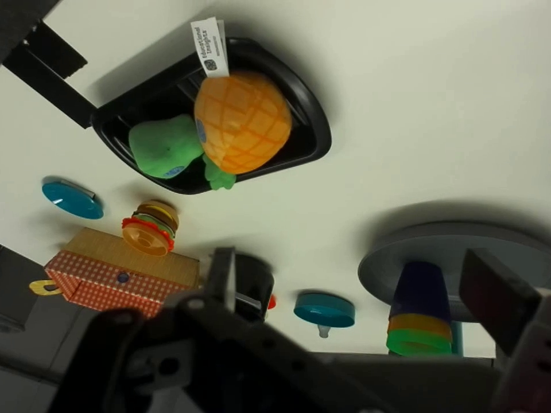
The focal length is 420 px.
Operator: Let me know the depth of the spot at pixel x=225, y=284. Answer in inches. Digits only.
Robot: 5.1
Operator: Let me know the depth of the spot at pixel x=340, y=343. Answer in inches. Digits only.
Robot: 41.9
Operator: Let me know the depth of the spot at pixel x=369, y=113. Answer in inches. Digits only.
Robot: 15.6
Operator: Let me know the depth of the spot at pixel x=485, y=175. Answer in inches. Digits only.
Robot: 17.1
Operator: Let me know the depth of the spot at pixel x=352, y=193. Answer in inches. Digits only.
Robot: 20.0
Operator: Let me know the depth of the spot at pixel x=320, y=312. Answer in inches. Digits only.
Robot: 33.3
